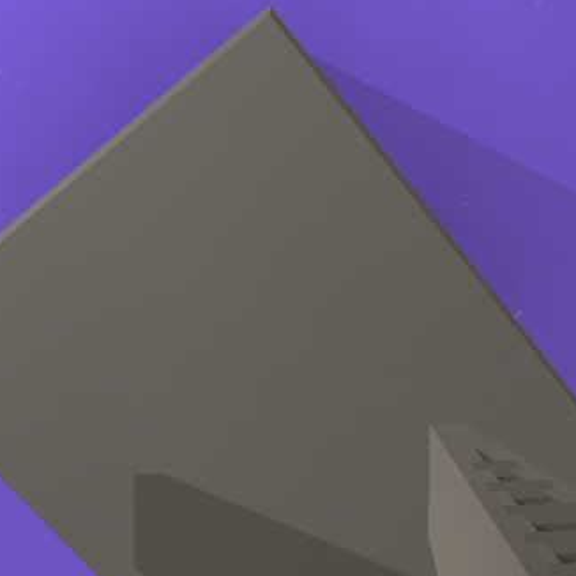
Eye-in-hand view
Range to the box at (244, 382), in m? No need to be exact. Digits only.

0.12

how far between the surface at (320, 479) and the box at (244, 382)
Report lengths in m. No need to be exact. Digits only.

0.02

Say whether the surface at (48, 122) is located less than 0.08 m from the camera that shot this.

no

If I'm looking through this camera, how far away is the surface at (129, 412), in m? No need to be exact. Digits only.

0.12

What's the depth of the surface at (539, 446) in this frame, in m? No need to be exact. Digits only.

0.13

the surface at (320, 479) vs the surface at (34, 34), which is further away

surface at (34, 34)

How far is the surface at (110, 430) from where the picture was taken, in m? No need to be exact. Digits only.

0.12

